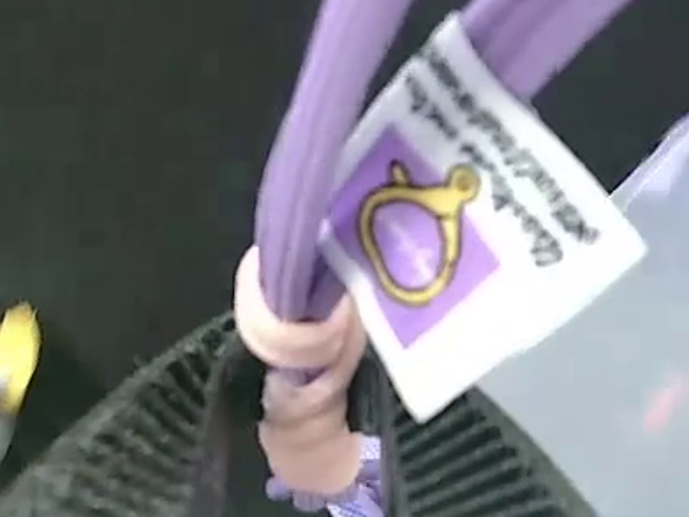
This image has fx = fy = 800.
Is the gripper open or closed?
Closed on something
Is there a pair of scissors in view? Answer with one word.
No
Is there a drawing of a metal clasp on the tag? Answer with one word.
Yes
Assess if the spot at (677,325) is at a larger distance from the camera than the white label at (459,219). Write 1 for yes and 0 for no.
1
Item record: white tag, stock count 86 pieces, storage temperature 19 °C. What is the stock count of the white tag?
The stock count of the white tag is 86 pieces.
